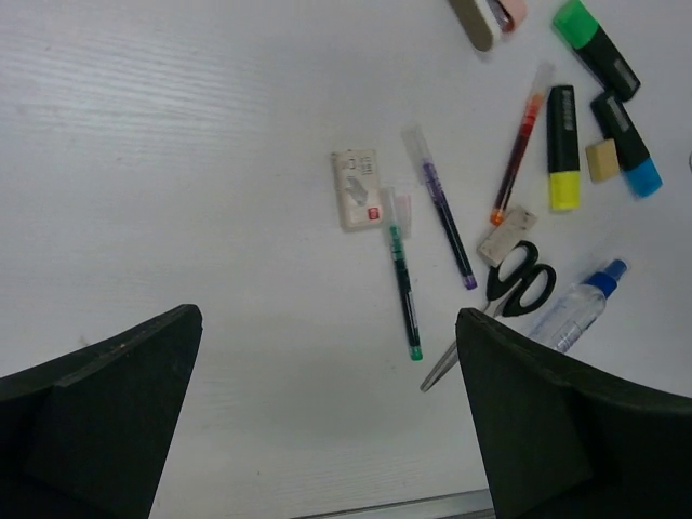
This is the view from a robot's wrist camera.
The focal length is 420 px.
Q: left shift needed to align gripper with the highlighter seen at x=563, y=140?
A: No.
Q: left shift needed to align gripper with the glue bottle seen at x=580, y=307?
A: No.
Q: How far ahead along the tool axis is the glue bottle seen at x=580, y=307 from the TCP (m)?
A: 0.122
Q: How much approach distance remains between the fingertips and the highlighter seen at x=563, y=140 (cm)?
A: 22.5
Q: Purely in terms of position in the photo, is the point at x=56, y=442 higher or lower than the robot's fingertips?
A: Lower.
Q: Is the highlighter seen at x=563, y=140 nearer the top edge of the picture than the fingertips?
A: Yes.
